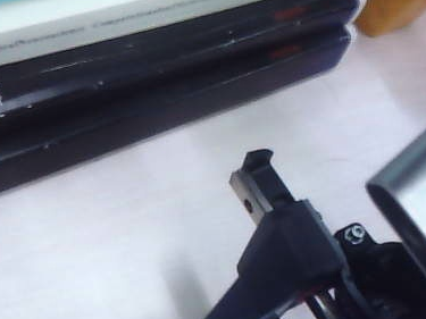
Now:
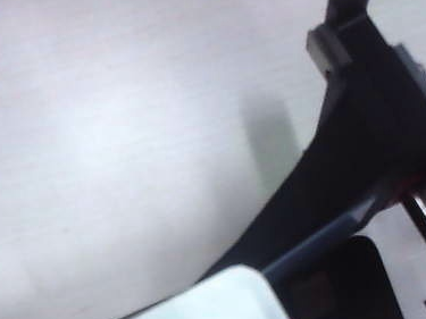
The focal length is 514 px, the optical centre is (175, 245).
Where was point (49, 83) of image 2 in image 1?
[72, 236]
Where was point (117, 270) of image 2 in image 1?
out of view
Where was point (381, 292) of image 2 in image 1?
out of view
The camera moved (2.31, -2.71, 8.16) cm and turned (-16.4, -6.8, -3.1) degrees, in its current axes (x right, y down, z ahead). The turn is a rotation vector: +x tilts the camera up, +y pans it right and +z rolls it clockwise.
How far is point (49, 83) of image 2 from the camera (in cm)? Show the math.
Match in image 1: (72, 236)
Lens distortion: small
Without the rotation = (72, 236) rotated by (16.4, 6.8, 3.1) degrees = (136, 81)
Disparity in x = 136 - 49 = 87 px
Pixels from centre = 136 - 175 = -39 px
Depth = (focal length · move right - pixels from centre · move ahead) / disparity = (514 · 2.31 - (-39) · 8.16) / 87 = (1187.34 - (-318.24)) / 87 = 1505.58 / 87 = 17.3 cm
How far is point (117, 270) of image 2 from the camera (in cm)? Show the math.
Match in image 1: out of view, so can't triangulate
Estimated depth ≈ 17.8 cm
